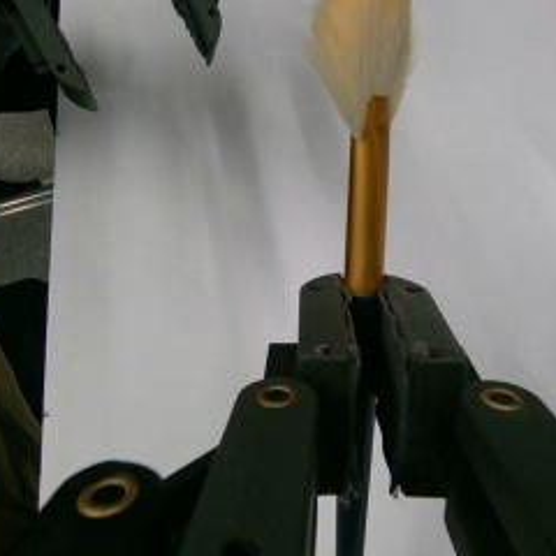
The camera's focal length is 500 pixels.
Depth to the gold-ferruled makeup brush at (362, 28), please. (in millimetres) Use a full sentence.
From where the picture was taken, the gold-ferruled makeup brush at (362, 28) is about 87 mm away.

